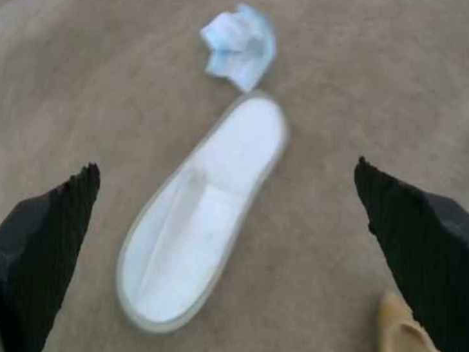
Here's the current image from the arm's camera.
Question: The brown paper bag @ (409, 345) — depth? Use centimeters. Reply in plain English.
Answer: The brown paper bag @ (409, 345) lies at roughly 31.5 centimeters from the camera.

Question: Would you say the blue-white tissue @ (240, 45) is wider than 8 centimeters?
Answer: yes

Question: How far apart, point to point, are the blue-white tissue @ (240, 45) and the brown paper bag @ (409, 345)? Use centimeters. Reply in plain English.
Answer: Measured in 3D, the distance from the blue-white tissue @ (240, 45) to the brown paper bag @ (409, 345) is 37.3 centimeters.

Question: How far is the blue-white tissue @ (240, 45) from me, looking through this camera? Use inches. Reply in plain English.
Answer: Looking through the camera, the blue-white tissue @ (240, 45) is about 19.8 inches away.

